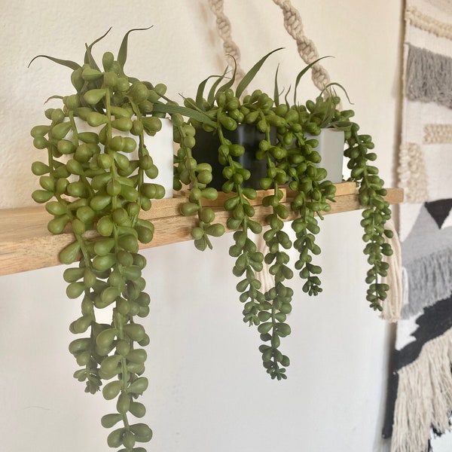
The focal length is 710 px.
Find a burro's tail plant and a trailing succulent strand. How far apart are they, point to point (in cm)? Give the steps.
Burro's tail plant: pixel (103, 226), depth ≈ 55.4 cm
Trailing succulent strand: pixel (285, 175), depth ≈ 74.6 cm
Difference across the image ≈ 16.8 cm
Depth difference = 74.6 − 55.4 = 19.2 cm
Straight-line distance = √(difference across the image² + depth difference²) = √(16.8² + 19.2²) = 25.5 cm
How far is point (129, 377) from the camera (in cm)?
56.1
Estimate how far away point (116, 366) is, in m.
0.550
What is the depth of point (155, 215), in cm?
65.4
